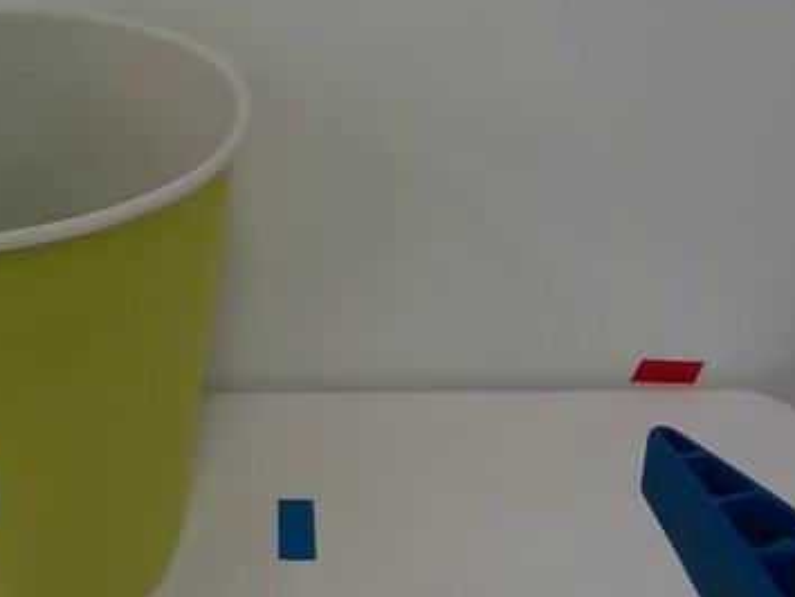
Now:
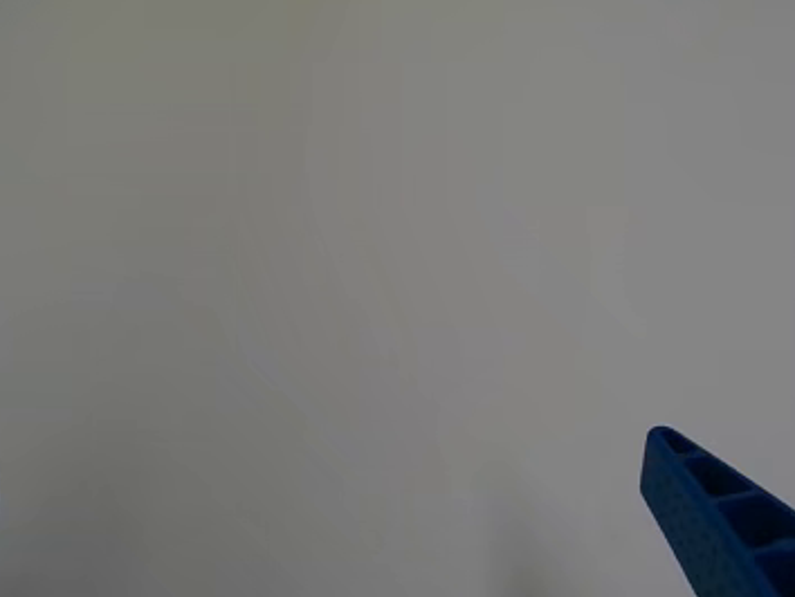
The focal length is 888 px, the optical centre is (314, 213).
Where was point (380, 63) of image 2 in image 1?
out of view
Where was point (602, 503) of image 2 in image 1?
out of view
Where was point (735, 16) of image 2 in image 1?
[660, 593]
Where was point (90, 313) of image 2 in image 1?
out of view
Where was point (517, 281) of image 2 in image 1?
out of view
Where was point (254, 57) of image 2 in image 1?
out of view
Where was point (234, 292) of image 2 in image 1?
out of view
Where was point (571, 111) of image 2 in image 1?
out of view
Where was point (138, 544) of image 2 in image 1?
out of view
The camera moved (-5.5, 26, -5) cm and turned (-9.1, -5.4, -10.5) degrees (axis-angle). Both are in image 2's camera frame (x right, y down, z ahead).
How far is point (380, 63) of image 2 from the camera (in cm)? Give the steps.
Same point in image 1: out of view, so can't triangulate
Depth by eye ~ 37.9 cm
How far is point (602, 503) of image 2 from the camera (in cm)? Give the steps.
Same point in image 1: out of view, so can't triangulate
Depth by eye ~ 22.6 cm
